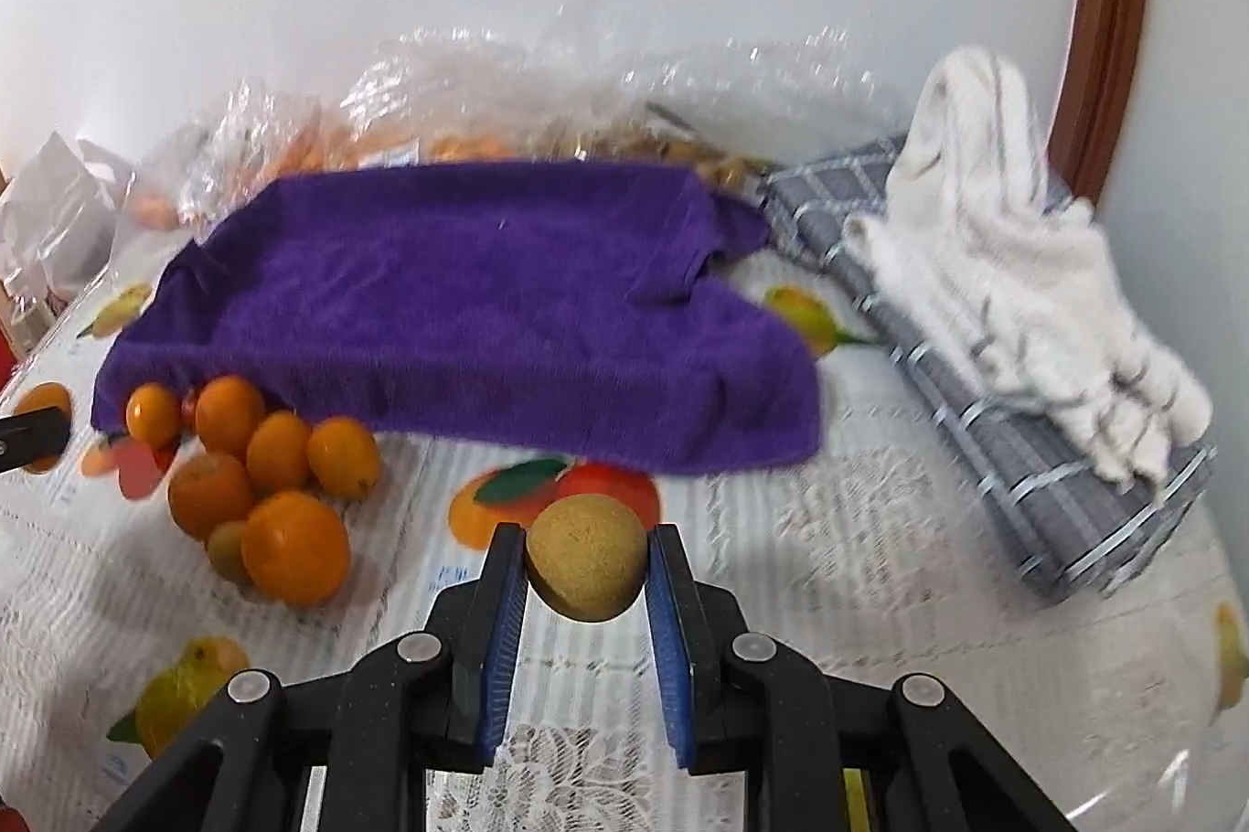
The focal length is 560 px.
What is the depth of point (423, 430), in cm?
24.2
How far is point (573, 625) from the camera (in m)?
0.18
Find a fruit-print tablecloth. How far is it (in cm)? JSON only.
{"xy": [848, 598], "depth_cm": 18.5}
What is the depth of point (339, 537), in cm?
18.2
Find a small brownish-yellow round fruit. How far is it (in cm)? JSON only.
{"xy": [584, 567], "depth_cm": 10.6}
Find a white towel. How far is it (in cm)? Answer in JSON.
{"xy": [1021, 250], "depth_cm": 20.5}
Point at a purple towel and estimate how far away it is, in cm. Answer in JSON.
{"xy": [464, 306], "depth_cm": 30.1}
